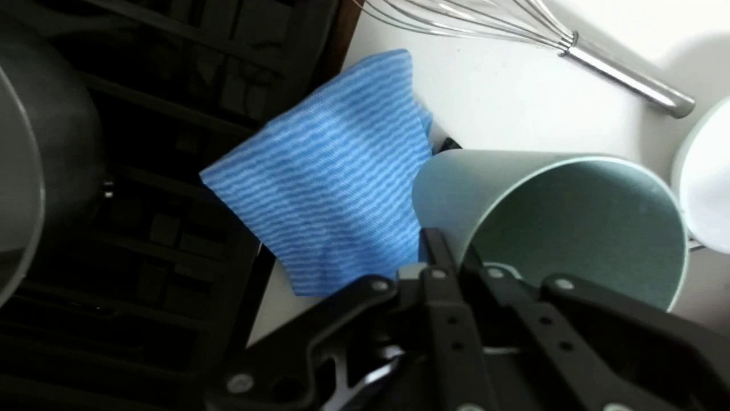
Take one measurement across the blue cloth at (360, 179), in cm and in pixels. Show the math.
True span ~ 14.7 cm
Edges: (265, 245), (427, 134)
Apparent span = sqrt((427 - 265)**2 + (245 - 134)**2) = 196 px
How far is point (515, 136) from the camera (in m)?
0.338
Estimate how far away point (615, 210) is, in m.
0.176
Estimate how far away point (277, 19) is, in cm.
29.6
